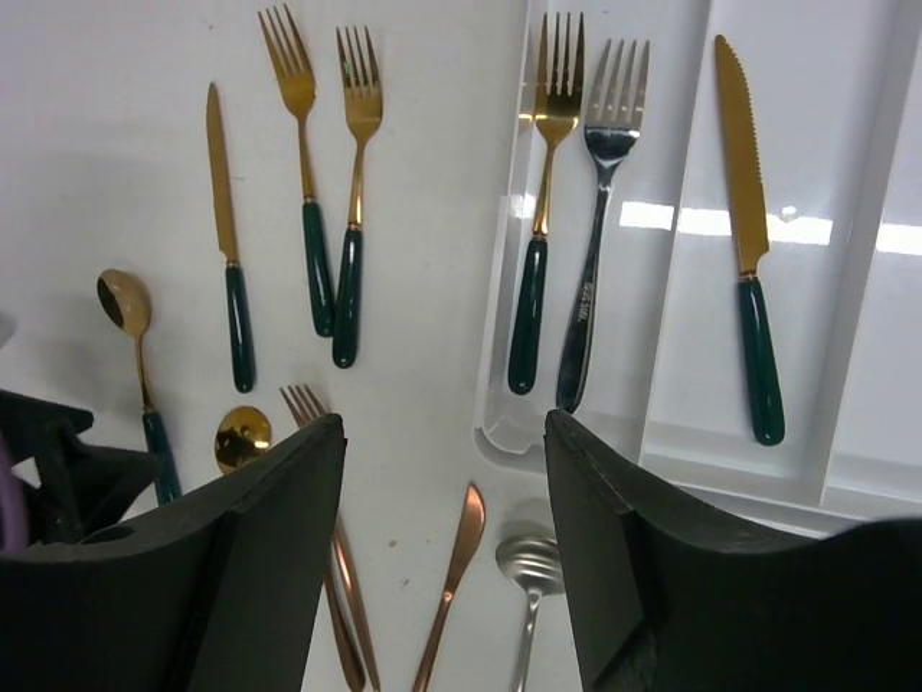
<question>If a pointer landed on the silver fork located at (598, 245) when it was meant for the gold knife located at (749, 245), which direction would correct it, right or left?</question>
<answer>Right</answer>
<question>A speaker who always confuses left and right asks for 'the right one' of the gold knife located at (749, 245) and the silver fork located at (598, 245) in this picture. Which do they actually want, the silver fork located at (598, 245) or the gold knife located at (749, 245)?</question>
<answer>The silver fork</answer>
